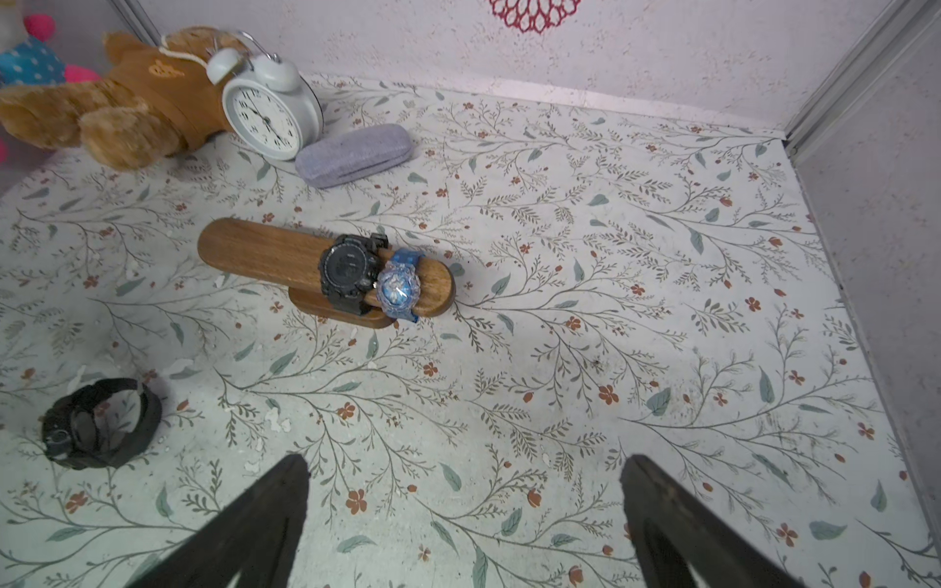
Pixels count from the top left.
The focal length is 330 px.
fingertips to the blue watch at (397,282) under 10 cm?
No

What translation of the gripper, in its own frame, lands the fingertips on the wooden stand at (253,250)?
20.8 cm to the left, 2.3 cm down and 23.4 cm forward

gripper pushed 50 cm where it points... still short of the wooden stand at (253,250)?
No

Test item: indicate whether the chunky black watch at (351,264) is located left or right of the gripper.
Left

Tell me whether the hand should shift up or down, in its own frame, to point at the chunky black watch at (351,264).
Down

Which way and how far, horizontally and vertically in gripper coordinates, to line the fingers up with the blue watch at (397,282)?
6.1 cm to the left and 3.3 cm down

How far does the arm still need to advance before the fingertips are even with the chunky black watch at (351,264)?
20.5 cm

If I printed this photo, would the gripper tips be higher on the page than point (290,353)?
No

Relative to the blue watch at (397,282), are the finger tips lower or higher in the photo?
Lower

